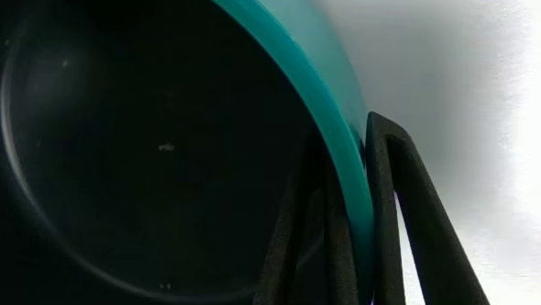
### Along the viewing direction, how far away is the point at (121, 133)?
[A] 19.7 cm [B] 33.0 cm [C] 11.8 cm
[C] 11.8 cm

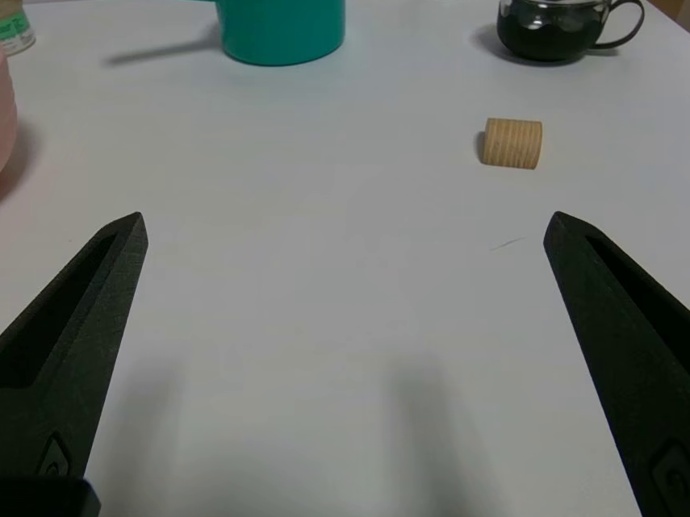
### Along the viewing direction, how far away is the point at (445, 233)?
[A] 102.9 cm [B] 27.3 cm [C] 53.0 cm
[B] 27.3 cm

